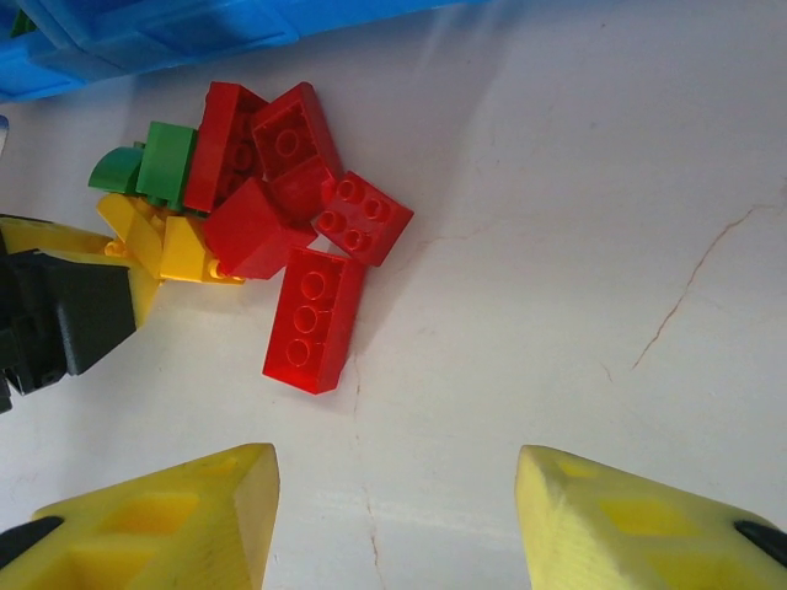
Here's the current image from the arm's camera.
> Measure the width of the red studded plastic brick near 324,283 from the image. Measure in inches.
1.4 in.
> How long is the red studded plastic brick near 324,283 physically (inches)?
2.5 in.
